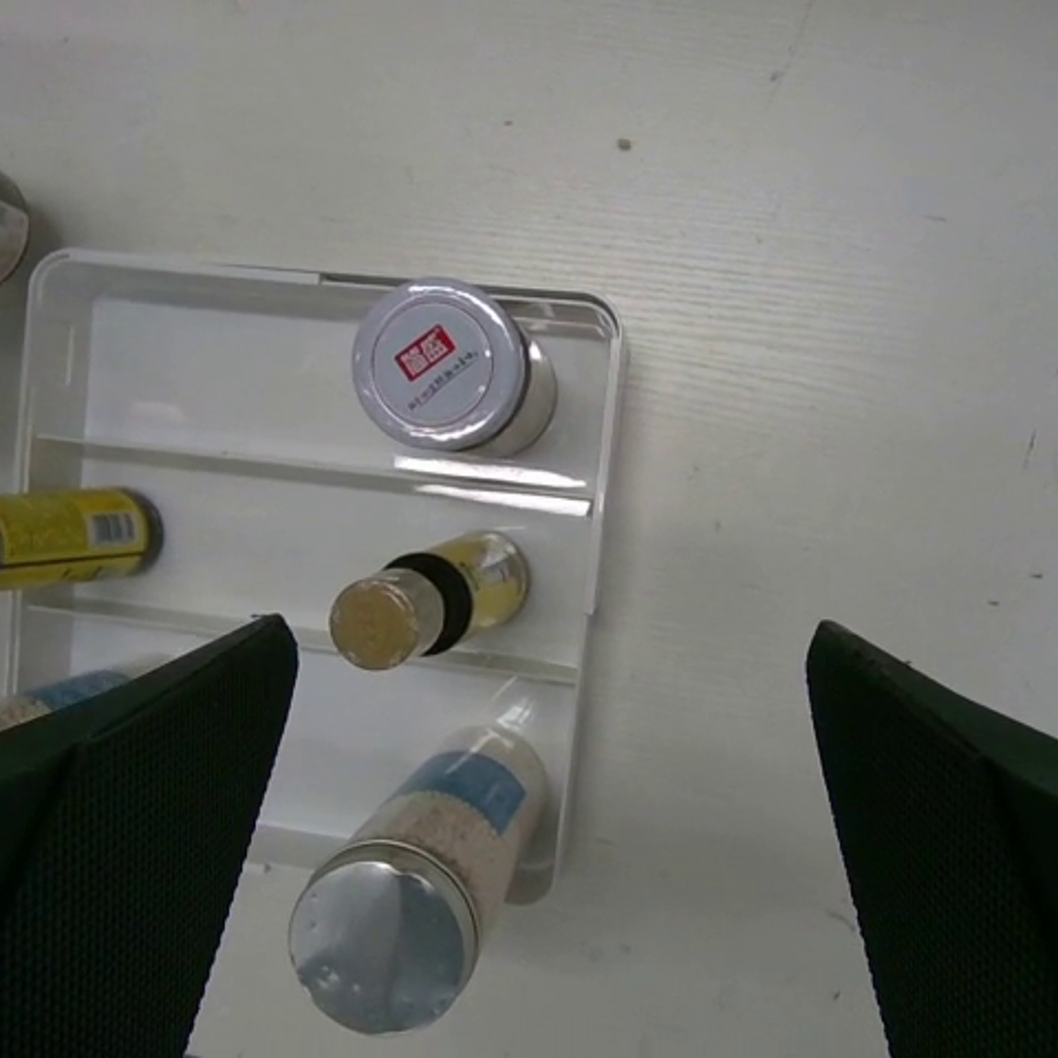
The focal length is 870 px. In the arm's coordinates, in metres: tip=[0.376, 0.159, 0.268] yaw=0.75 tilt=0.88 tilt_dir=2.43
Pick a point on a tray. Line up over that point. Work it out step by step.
Tray: pixel (184, 384)
Going straight down, the gripper lands at: (644, 571)
Error right in the image ~ -0.224 m
Error up in the image ~ 0.088 m
Image right, in the arm's axes = (cos(yaw), sin(yaw)) = (cos(0.75), sin(0.75)) = (0.732, 0.682)
Image up, in the arm's axes = (-sin(yaw), cos(yaw)) = (-0.682, 0.732)
Move = error right * image right + error up * image up = -0.224 * (0.732, 0.682) + 0.088 * (-0.682, 0.732) = (-0.224, -0.088) m
Target = tip + move = (0.376, 0.159) + (-0.224, -0.088) = (0.152, 0.071) m
Distance to move = sqrt((-0.224)**2 + (-0.088)**2) = 0.241 m
Lined up to begin with (within 0.02 m)? 0.241 >= 0.02, so no
